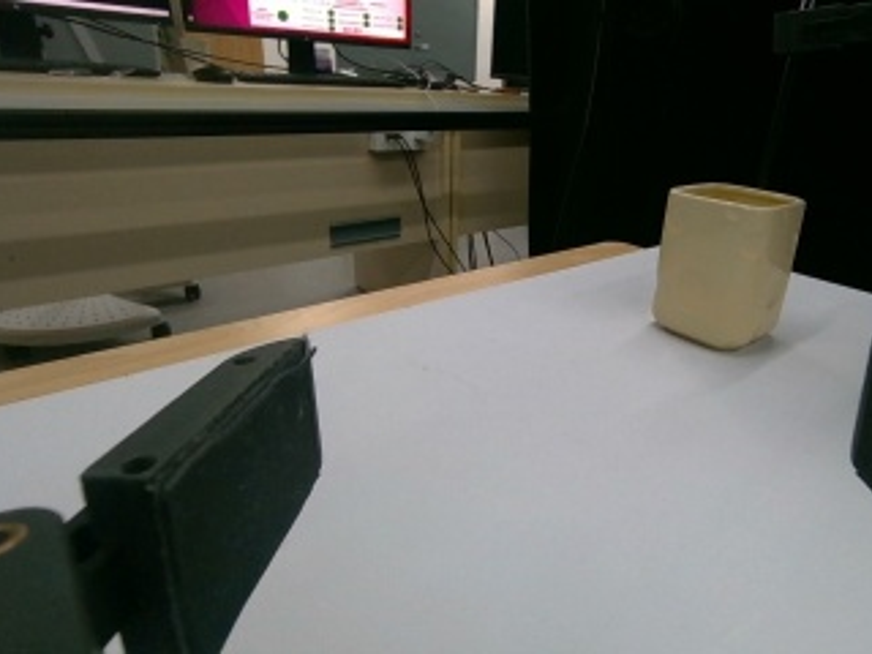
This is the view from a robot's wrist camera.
- the cup camera distance: 41.3 centimeters
- the cup width estimate: 9.6 centimeters
